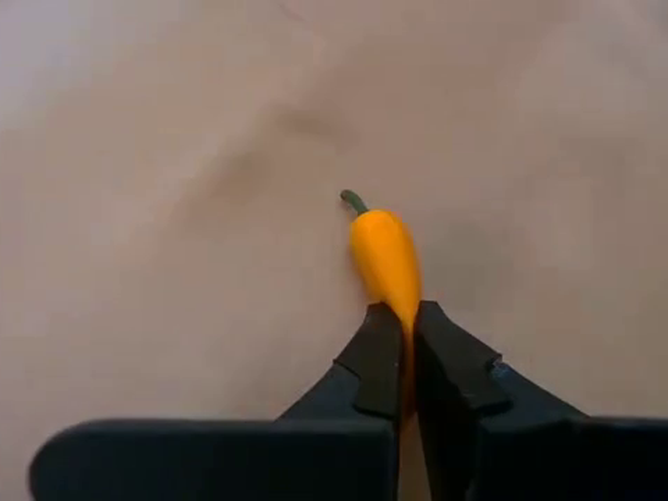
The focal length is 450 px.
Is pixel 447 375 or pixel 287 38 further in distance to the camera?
pixel 287 38

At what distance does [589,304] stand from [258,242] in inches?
3.36

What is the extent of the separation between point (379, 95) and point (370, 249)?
0.05m

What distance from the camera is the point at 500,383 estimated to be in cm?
6.6

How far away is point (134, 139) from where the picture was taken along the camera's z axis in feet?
0.39

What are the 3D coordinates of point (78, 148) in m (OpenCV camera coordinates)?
(-0.063, -0.025, 0.116)

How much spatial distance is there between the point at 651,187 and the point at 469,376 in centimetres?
10.0

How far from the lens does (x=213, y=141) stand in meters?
0.12

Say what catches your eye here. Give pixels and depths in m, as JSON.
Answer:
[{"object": "small orange pepper", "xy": [386, 260], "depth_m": 0.105}]

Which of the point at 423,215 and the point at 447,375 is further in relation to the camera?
the point at 423,215

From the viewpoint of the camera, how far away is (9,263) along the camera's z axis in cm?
10.5

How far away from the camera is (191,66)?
0.13 m

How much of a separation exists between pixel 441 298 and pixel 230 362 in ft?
0.17

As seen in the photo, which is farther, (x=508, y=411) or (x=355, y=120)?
(x=355, y=120)

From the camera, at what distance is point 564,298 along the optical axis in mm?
112

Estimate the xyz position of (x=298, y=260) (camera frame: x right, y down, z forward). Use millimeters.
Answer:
(-8, 3, 110)

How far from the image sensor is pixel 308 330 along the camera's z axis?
0.10 m

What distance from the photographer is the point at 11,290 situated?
103mm
